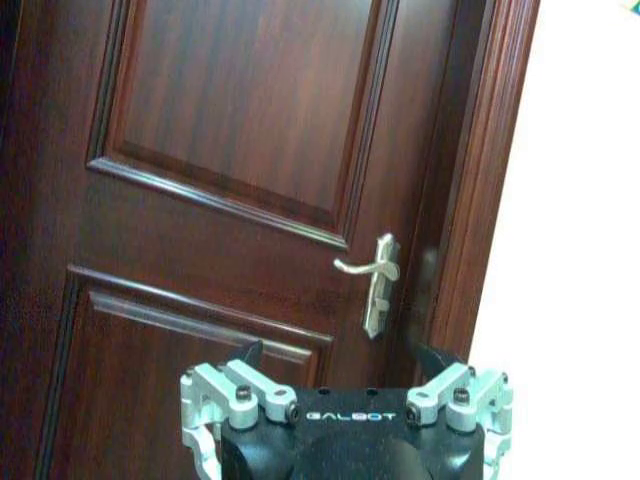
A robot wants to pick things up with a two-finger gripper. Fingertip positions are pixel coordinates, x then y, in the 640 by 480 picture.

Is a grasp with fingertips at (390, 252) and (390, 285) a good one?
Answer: No

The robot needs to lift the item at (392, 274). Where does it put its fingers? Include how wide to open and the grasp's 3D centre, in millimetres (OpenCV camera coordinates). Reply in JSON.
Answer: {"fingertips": [[362, 278], [365, 253]], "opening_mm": 34, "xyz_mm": [69, 29, 577]}

